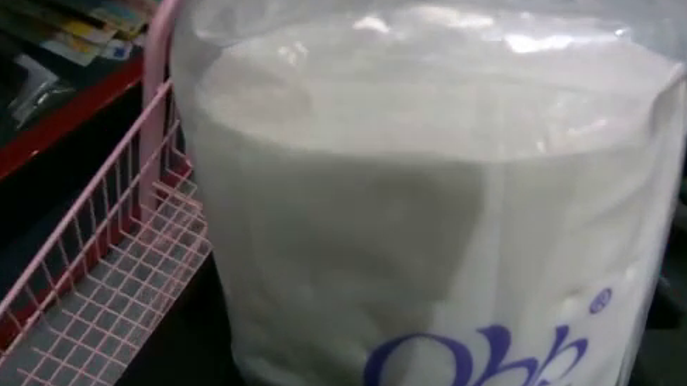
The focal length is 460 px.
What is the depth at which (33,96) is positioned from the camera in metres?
0.799

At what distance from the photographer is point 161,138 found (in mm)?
688

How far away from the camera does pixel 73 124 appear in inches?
33.52

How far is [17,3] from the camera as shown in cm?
85.2

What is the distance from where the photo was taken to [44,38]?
845 mm

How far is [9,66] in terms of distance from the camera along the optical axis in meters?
0.791

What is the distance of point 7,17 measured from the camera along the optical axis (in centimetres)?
83.6
